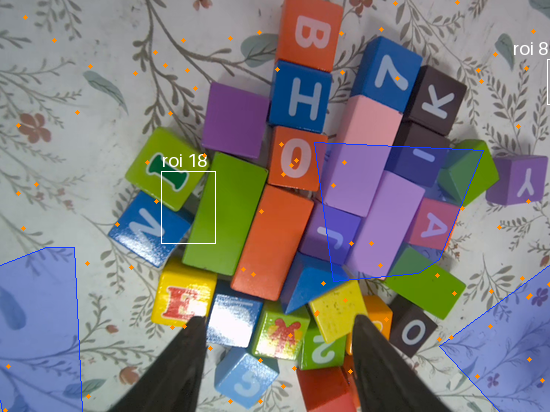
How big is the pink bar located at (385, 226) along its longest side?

Around 60 mm.

